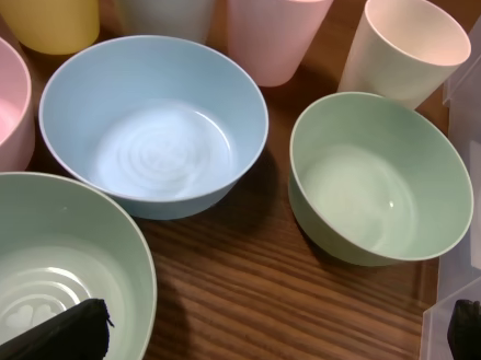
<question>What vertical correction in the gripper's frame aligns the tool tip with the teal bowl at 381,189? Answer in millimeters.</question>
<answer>down 42 mm</answer>
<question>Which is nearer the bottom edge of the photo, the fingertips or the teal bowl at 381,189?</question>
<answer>the fingertips</answer>
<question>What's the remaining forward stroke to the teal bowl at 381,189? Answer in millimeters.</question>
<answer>165 mm</answer>
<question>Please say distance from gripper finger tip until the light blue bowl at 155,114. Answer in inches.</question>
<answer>7.7 in</answer>
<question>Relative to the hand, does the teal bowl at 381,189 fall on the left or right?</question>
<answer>right</answer>
